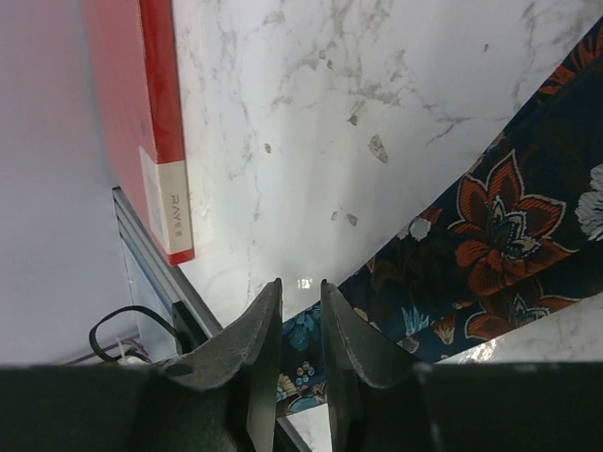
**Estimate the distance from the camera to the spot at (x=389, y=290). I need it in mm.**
140

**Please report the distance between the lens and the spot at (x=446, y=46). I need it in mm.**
113

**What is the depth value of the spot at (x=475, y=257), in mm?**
108

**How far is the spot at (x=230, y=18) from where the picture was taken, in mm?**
198

